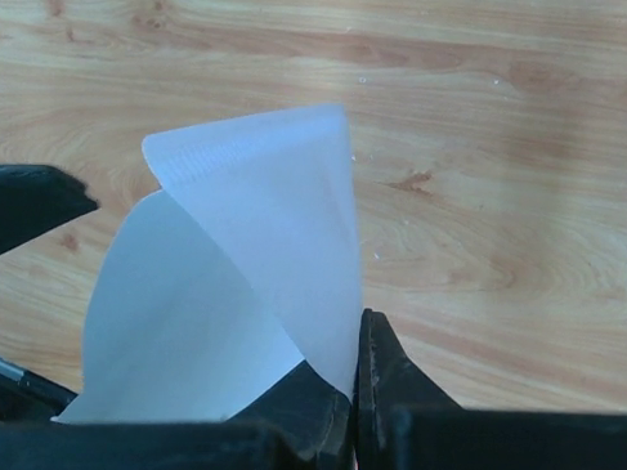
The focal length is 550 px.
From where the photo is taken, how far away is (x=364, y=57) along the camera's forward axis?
28.8 cm

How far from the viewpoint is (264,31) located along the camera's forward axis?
1.033 ft

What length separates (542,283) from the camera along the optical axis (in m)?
0.257

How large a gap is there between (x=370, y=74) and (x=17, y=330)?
1.149 feet

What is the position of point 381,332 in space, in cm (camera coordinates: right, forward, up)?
(1.5, 11.9, -2.1)

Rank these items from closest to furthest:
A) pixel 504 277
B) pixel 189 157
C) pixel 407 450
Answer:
1. pixel 407 450
2. pixel 189 157
3. pixel 504 277

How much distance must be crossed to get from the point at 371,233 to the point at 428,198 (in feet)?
0.121

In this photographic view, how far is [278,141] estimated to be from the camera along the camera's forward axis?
151 millimetres

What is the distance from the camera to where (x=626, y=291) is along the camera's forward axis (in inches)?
9.44

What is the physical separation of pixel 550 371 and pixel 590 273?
0.052 metres

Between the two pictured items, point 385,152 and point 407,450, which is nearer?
point 407,450

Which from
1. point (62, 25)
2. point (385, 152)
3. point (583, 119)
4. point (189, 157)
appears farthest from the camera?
point (62, 25)

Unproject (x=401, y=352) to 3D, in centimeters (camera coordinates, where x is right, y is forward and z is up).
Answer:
(1.7, 10.7, -2.3)

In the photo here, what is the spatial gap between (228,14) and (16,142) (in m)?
0.207

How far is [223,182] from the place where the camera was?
0.438 ft

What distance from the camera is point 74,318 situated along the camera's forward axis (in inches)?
16.52

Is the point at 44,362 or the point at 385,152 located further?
the point at 44,362

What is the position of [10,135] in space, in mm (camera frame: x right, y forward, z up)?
(-222, 428, 73)

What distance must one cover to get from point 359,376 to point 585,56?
21.0 cm

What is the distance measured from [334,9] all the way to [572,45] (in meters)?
0.122

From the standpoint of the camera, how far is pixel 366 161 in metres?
0.294

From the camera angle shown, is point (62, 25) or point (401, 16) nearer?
point (401, 16)

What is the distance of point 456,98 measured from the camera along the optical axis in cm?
26.8
